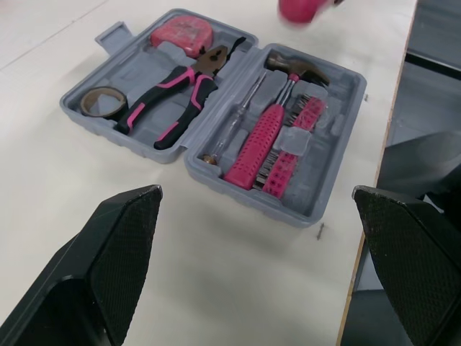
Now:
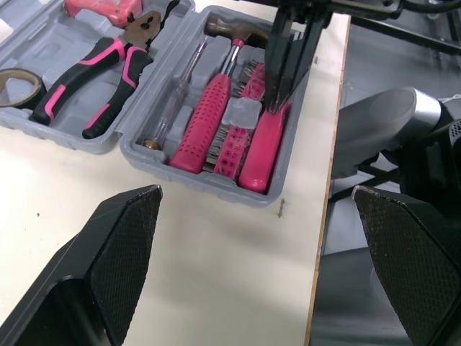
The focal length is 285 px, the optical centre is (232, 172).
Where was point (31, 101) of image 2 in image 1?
[116, 114]
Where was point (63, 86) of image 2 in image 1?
[143, 104]
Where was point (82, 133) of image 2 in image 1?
[153, 144]
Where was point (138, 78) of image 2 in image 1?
[204, 102]
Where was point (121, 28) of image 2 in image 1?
[193, 58]
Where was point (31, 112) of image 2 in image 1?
[116, 123]
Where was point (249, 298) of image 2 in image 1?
[283, 309]
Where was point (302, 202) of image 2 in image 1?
[341, 229]
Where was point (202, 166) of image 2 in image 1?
[252, 183]
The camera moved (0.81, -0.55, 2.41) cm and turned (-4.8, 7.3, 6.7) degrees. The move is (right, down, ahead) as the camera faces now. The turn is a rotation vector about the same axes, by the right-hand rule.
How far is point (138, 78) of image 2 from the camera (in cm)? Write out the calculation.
In image 1: (204, 102)
Lens distortion: small
Without the rotation = (204, 102) rotated by (4.8, -7.3, -6.7) degrees = (156, 80)
Shift in x = 156 - 138 = 18 px
Pixels from centre = 156 - 232 = -76 px
Depth = (focal length * move right - pixels from centre * move ahead) / shift = (285 * 0.81 - (-76) * 2.41) / 18 = (230.85 - (-183.16)) / 18 = 414.01 / 18 = 23.0 cm
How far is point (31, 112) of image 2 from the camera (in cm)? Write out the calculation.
In image 1: (116, 123)
Lens distortion: small
Without the rotation = (116, 123) rotated by (4.8, -7.3, -6.7) degrees = (62, 111)
Shift in x = 62 - 31 = 31 px
Pixels from centre = 62 - 232 = -170 px
Depth = (focal length * move right - pixels from centre * move ahead) / shift = (285 * 0.81 - (-170) * 2.41) / 31 = (230.85 - (-409.7)) / 31 = 640.55 / 31 = 20.7 cm
